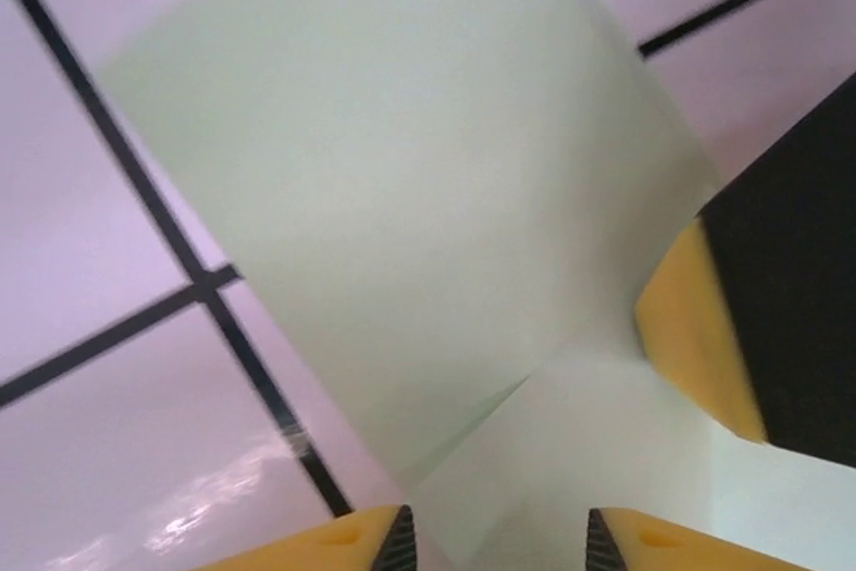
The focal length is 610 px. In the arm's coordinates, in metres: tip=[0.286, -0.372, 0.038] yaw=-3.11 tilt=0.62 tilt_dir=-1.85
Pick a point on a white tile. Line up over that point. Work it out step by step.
White tile: at (745, 78)
Going straight down, the gripper lands at: (470, 503)
Error right in the image ≈ 0.064 m
Error up in the image ≈ 0.094 m
Image right, in the arm's axes = (cos(yaw), sin(yaw)) = (cos(-3.11), sin(-3.11)) = (-1.000, -0.032)
Image up, in the arm's axes = (-sin(yaw), cos(yaw)) = (0.032, -1.000)
Move = error right * image right + error up * image up = 0.064 * (-1.000, -0.032) + 0.094 * (0.032, -1.000) = (-0.061, -0.096) m
Goal = tip + move = (0.286, -0.372) + (-0.061, -0.096) = (0.225, -0.468) m
Length of the move = sqrt((-0.061)^2 + (-0.096)^2) = 0.114 m
Lined up before the move (within 0.02 m)? 0.114 >= 0.02, so no
